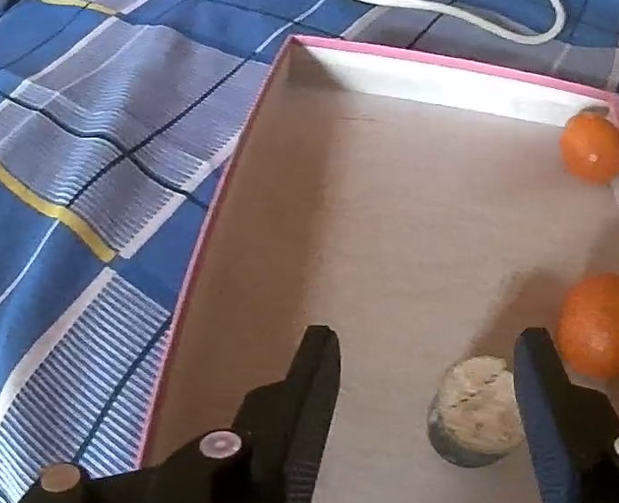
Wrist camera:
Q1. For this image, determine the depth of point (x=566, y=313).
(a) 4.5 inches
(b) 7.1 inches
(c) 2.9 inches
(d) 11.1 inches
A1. b

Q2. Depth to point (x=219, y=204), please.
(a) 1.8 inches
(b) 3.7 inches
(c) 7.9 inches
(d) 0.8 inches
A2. c

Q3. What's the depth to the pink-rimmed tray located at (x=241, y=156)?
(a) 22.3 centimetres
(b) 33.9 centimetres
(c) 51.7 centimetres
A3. a

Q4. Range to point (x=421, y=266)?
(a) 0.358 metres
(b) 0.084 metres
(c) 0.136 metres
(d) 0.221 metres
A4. d

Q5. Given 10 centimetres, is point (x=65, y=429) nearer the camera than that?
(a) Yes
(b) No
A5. b

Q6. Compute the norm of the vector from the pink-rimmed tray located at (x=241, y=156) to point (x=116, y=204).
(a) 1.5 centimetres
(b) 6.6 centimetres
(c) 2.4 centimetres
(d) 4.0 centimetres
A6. b

